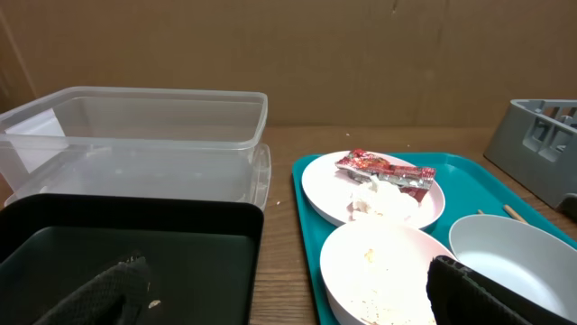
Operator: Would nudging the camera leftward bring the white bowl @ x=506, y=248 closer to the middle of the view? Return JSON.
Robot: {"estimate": "no"}
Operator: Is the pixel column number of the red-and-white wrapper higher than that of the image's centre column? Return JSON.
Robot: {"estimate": "yes"}
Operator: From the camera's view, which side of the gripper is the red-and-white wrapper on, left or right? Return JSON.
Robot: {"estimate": "right"}
